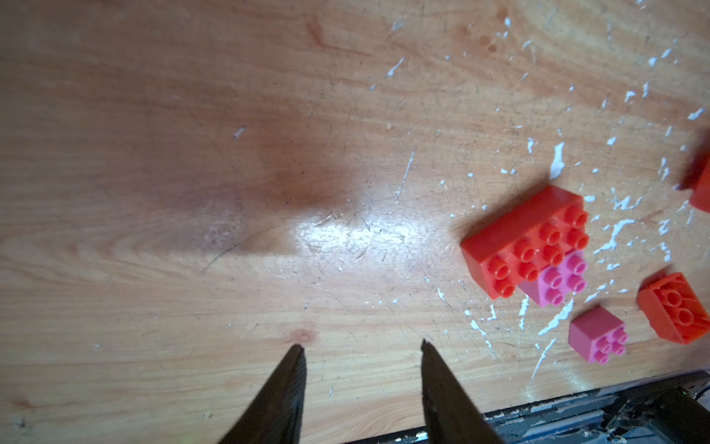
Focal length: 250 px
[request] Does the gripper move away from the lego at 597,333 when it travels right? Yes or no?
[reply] no
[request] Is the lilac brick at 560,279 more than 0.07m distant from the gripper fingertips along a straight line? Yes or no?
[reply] yes
